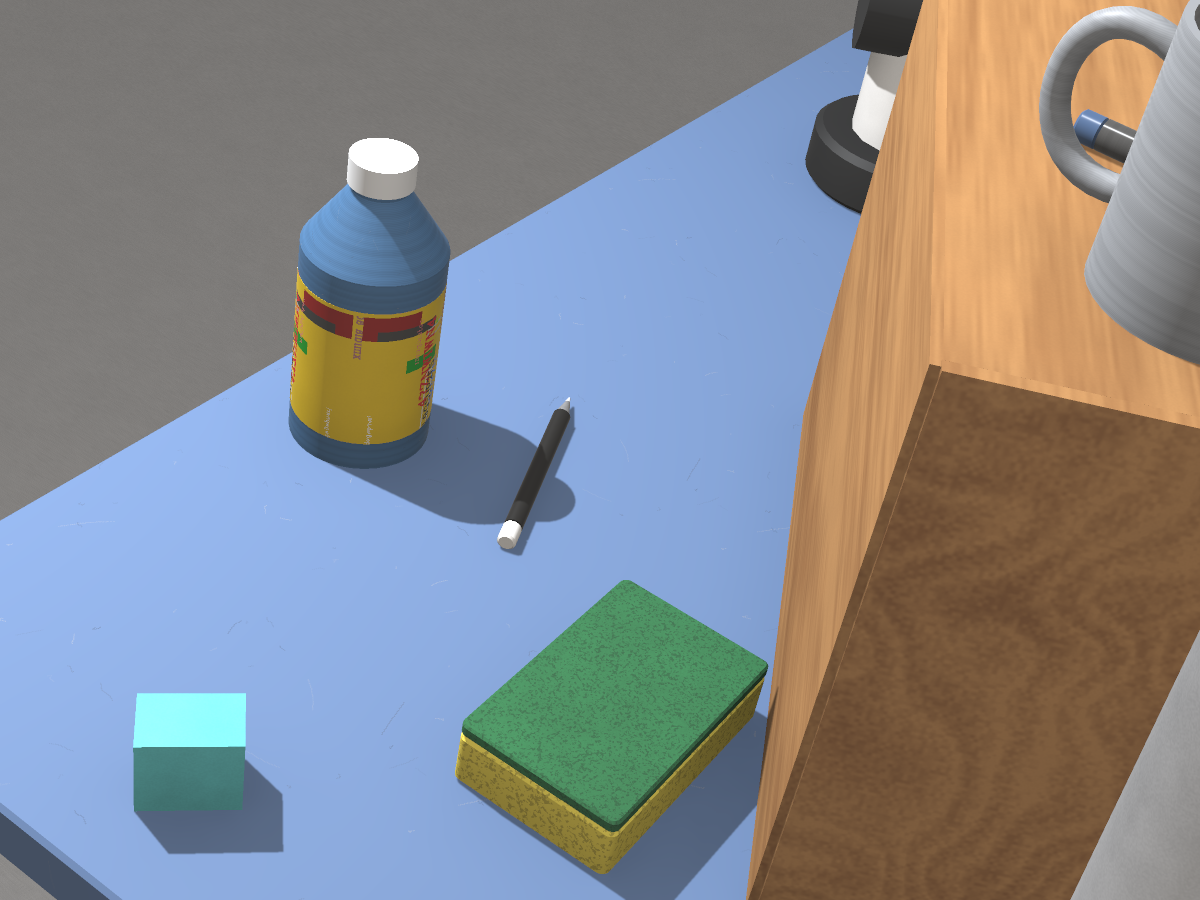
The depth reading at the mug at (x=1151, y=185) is 523 mm.
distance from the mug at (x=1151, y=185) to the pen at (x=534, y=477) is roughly 378 mm
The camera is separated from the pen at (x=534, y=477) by 835 mm.
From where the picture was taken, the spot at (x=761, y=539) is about 840 mm away.
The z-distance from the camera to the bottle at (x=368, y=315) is 779 mm.
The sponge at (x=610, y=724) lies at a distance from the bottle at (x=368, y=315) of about 215 mm.
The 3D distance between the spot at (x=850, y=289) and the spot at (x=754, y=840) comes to 262 mm.
